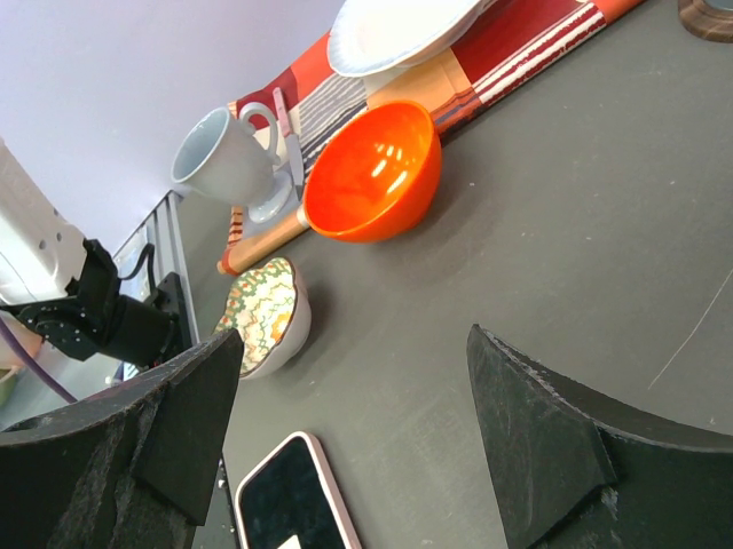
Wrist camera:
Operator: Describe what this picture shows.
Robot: A dark gripper reaches over a grey tabletop, seen at a tilt, with tableware and a phone-like device on it. Dishes and a knife sit on or beside a colourful patterned cloth near the back. Part of some white and black equipment with a purple cable is visible at the left.
Operator: Looking at this frame, how far are the fingertips from the white plate at (x=401, y=25)? Use mm.
Robot: 409mm.
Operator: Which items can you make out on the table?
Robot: Mug, bowls, white dish, knife, patterned cloth, phone-like device
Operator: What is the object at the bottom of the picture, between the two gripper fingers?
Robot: A phone-like device with a dark screen and pinkish edge
Operator: How long is a straight line from the fingertips to the mug at (x=223, y=154)? Use mm.
Robot: 310mm.
